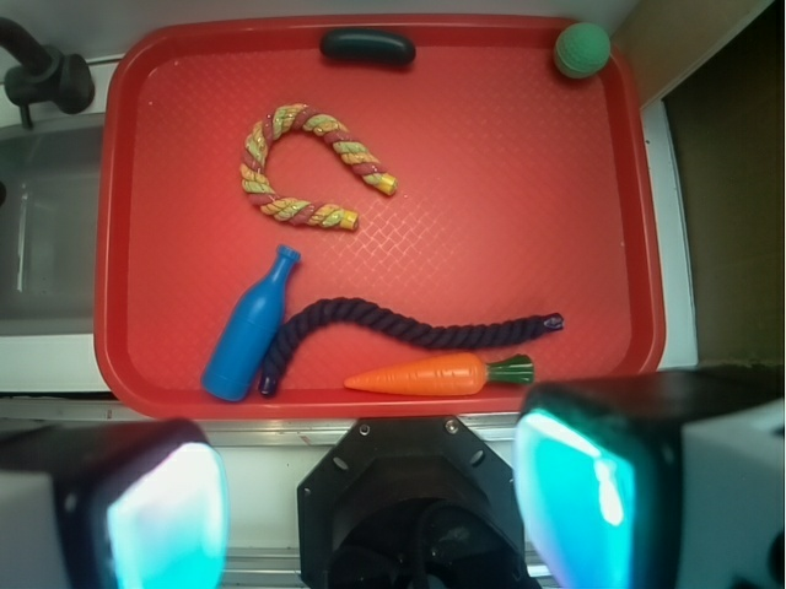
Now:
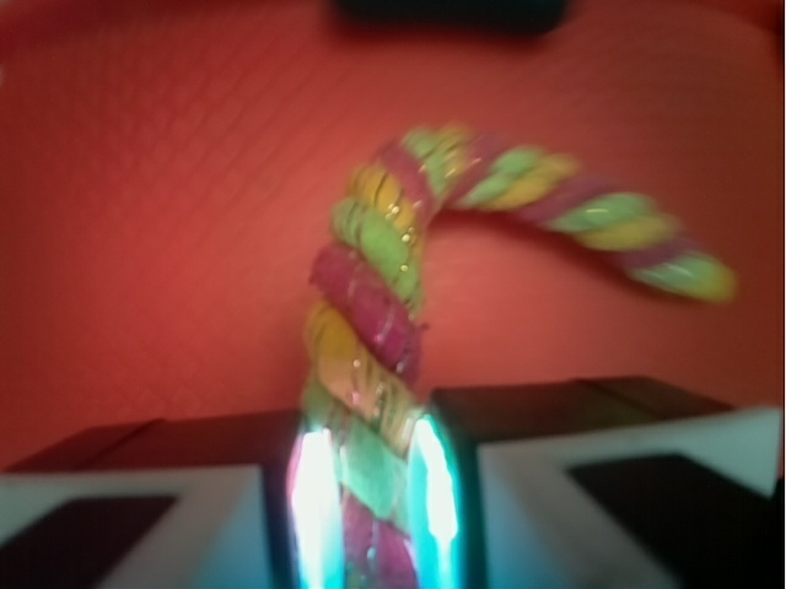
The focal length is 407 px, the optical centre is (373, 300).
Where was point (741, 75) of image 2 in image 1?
[505, 63]
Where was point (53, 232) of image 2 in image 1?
[204, 114]
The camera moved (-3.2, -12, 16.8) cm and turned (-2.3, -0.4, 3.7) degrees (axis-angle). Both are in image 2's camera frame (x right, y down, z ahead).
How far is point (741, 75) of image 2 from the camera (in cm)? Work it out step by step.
Match in image 1: (505, 63)
Lens distortion: too large to triangulate
Depth ~ 11.6 cm
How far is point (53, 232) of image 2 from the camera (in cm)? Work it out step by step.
Match in image 1: (204, 114)
Lens distortion: too large to triangulate
Depth ~ 12.0 cm
